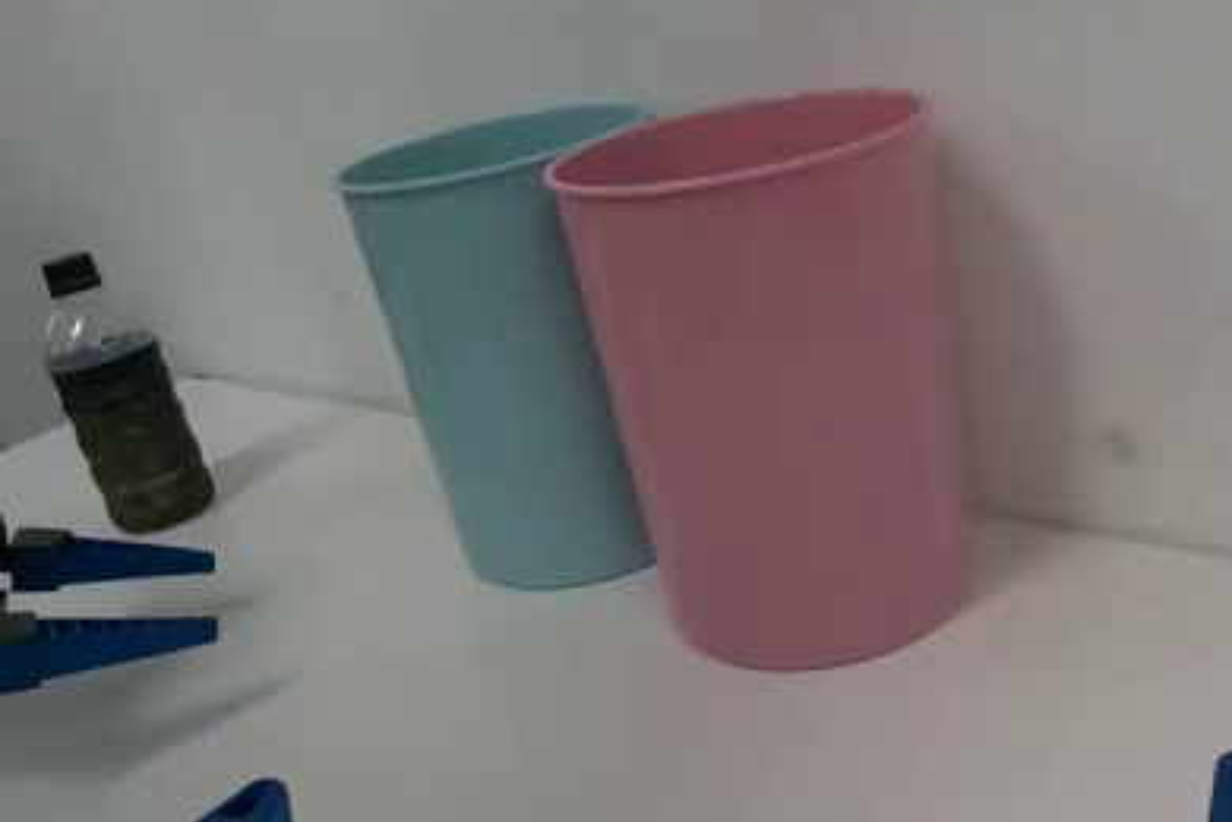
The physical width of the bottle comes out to 3 inches.
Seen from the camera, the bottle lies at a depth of 31 inches.
